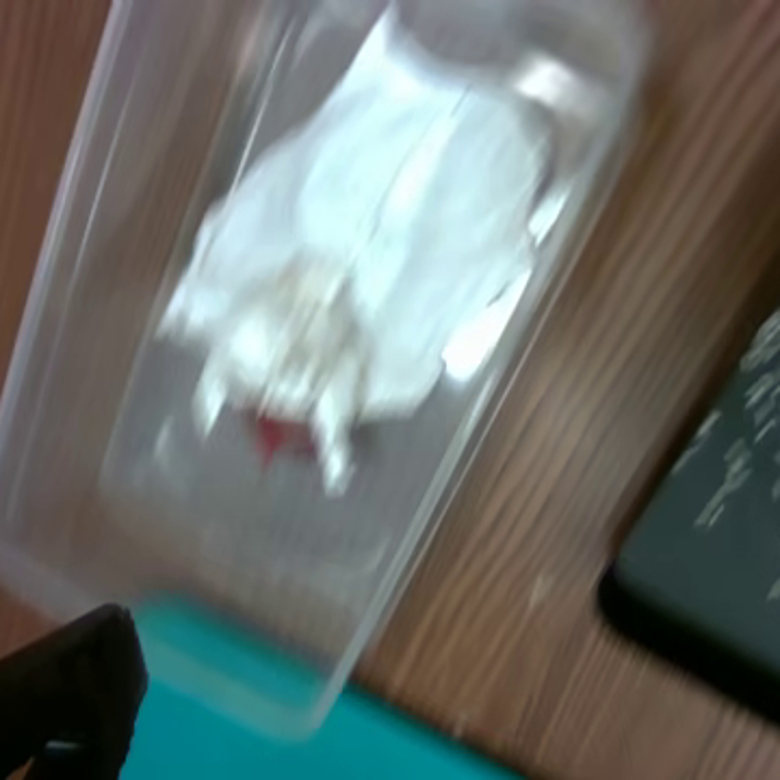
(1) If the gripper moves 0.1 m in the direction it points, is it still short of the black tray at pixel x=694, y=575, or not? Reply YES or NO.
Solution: YES
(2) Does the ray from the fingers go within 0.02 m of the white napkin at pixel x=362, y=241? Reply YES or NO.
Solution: NO
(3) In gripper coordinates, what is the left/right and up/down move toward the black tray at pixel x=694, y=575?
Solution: Right by 0.110 m / down by 0.164 m
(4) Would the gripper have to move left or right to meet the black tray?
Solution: Right
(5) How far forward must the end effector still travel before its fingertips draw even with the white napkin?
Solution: 0.272 m
